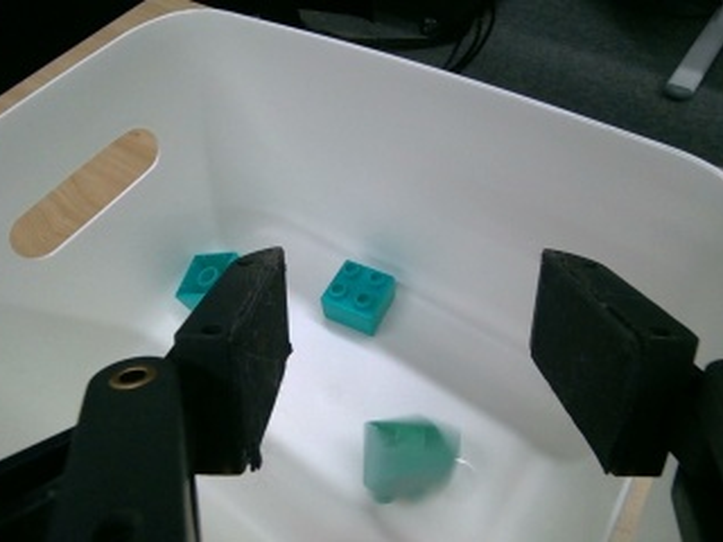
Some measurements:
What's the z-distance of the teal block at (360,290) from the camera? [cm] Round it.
27
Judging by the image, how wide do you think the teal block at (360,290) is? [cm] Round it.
4
